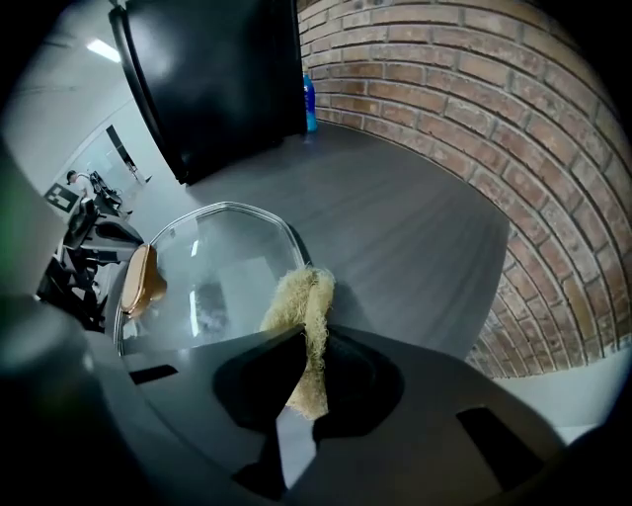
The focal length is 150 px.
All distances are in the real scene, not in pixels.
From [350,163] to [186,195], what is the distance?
38.6 centimetres

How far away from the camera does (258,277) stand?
154 mm

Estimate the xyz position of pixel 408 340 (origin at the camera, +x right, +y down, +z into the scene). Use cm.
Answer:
(8.4, 8.1, 10.9)

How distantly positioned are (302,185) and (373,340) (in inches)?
9.56

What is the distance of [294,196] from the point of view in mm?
229

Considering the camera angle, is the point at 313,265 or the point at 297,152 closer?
the point at 313,265

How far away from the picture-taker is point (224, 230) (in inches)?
7.75

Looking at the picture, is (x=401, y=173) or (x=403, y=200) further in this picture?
(x=401, y=173)

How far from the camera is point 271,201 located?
227mm

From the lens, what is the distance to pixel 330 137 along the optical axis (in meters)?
0.391

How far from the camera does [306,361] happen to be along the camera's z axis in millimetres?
99

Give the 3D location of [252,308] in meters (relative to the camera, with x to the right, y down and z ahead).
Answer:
(-0.062, 0.058, 0.135)

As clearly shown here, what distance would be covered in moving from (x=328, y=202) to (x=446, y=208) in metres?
0.203

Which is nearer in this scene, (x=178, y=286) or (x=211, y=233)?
(x=178, y=286)

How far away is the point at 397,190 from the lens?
22.6cm

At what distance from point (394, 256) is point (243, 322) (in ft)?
0.569

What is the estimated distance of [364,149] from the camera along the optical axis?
32.9cm
